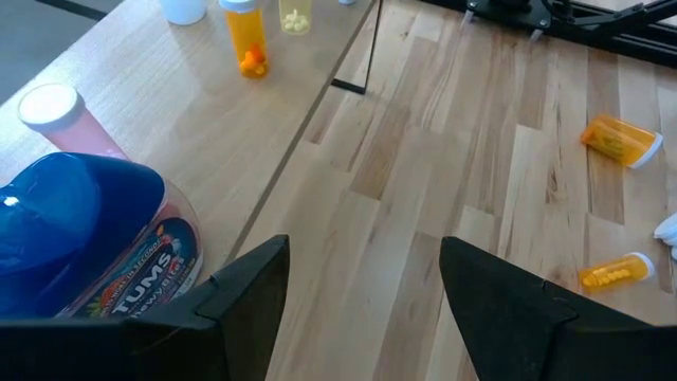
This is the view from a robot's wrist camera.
- Tell me how far into the scene the blue-lidded bottle located at (78, 249) sits, measured from the camera.
- 0.105 metres
- Estimate depth: the spot at pixel (335, 21).
- 0.294 metres
- how far is the spot at pixel (335, 21) from the blue-lidded bottle located at (78, 249) in real life
- 0.263 metres
- distance camera the spot at pixel (194, 126)
- 0.234 metres
- Compared with the spot at pixel (216, 109), is the spot at pixel (313, 315) farther from the camera? (yes/no)
- yes
